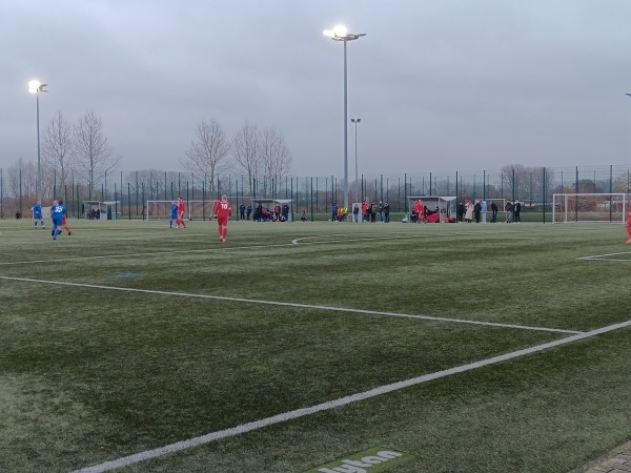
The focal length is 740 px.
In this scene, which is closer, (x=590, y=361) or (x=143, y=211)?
(x=590, y=361)

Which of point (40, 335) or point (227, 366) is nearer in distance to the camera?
point (227, 366)

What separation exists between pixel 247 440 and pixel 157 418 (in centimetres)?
77

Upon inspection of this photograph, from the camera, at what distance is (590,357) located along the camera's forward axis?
255 inches

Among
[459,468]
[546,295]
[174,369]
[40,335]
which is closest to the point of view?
[459,468]

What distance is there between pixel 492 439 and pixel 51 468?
248cm

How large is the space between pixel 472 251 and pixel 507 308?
9972mm

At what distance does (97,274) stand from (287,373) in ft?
29.4

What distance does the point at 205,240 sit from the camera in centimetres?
2636

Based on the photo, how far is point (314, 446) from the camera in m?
4.23

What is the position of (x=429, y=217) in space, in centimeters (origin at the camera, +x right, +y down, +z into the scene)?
(835, -142, 5391)

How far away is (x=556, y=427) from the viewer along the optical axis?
14.9 ft

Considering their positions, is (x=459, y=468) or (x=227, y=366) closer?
(x=459, y=468)

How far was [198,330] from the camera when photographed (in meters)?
8.05

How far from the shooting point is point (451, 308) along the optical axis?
9.47 meters

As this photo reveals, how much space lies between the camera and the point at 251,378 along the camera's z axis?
229 inches

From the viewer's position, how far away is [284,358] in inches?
258

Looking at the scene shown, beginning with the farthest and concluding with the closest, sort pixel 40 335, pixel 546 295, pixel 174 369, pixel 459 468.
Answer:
pixel 546 295 → pixel 40 335 → pixel 174 369 → pixel 459 468

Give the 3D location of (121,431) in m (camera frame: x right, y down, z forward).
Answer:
(-1.19, 1.20, 4.52)

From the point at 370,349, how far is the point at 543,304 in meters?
3.74

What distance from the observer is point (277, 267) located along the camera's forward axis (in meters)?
15.3

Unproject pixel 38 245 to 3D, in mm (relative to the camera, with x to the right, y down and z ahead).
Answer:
(-9038, 292, 24016)

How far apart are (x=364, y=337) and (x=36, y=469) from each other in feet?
13.6
